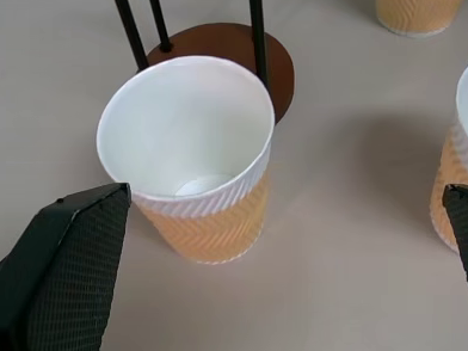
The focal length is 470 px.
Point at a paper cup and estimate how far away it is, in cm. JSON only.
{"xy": [185, 130], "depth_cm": 23.4}
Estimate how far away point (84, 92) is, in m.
0.323
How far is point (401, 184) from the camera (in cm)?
26.2
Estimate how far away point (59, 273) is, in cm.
6.7
